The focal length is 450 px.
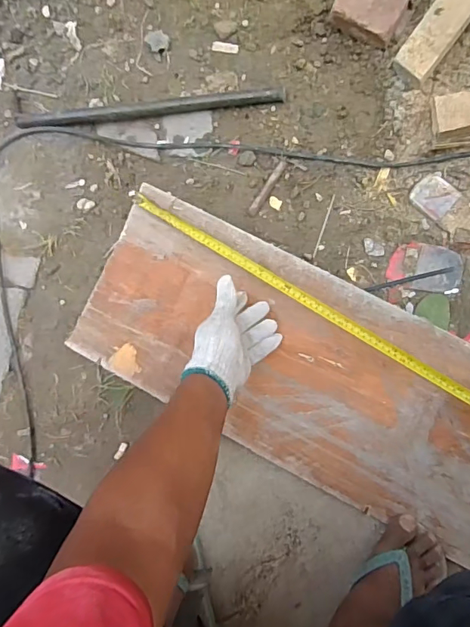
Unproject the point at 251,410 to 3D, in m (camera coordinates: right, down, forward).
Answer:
(0.030, 0.155, 0.713)

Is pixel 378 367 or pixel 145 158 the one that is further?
pixel 145 158

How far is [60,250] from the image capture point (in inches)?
33.12

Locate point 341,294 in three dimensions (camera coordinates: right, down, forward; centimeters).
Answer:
(16.9, -2.8, 68.7)

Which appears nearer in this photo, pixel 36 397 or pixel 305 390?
pixel 305 390

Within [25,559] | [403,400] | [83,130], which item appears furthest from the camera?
[83,130]

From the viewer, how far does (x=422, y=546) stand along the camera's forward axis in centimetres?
61.1

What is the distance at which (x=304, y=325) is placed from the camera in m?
0.70

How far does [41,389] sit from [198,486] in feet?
1.67

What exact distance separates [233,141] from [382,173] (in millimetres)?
258

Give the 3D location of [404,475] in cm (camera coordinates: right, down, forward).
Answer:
(25.9, 24.6, 64.2)

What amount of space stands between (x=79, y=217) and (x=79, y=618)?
2.205ft

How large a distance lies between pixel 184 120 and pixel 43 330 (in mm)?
438

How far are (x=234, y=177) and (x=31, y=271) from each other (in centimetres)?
38.9

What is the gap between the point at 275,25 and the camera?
77.0cm

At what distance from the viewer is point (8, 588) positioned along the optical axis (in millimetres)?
373

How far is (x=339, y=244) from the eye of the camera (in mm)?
740

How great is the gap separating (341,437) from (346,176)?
16.82 inches

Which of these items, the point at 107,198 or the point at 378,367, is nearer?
the point at 378,367

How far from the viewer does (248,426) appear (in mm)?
712

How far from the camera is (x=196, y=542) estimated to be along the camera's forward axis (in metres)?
0.72

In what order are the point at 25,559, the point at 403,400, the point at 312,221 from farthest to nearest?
the point at 312,221 > the point at 403,400 > the point at 25,559

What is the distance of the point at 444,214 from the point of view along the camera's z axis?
69.6 cm
